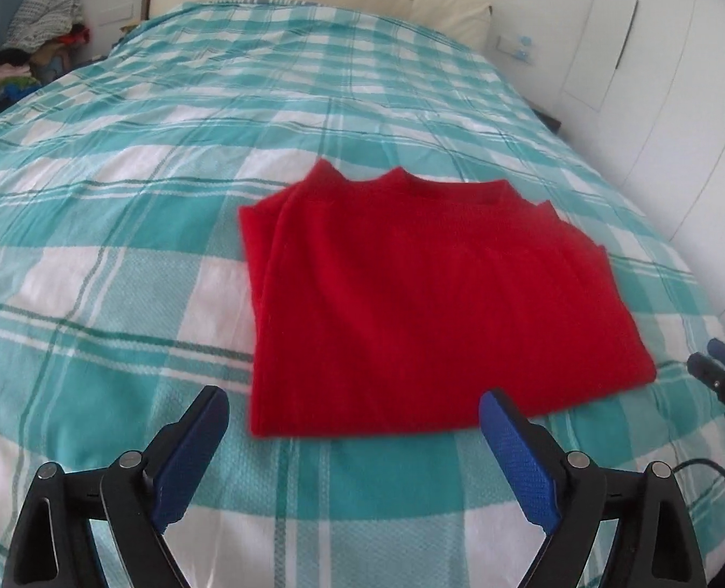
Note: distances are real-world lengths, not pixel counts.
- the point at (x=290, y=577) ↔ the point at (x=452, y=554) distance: 8.6 cm
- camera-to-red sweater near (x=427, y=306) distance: 22.4 cm
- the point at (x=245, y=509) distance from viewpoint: 13.2 cm
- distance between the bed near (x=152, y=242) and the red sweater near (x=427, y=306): 22.0 cm
